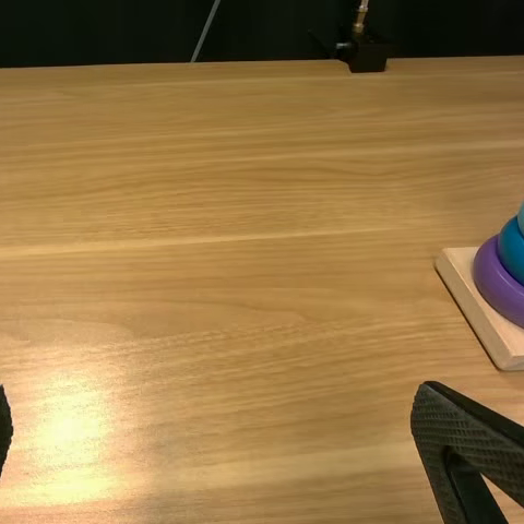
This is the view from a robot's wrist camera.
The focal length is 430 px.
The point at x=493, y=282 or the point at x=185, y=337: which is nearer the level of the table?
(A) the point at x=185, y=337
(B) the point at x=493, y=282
(A) the point at x=185, y=337
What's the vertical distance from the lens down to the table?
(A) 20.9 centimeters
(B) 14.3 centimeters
(A) 20.9 centimeters
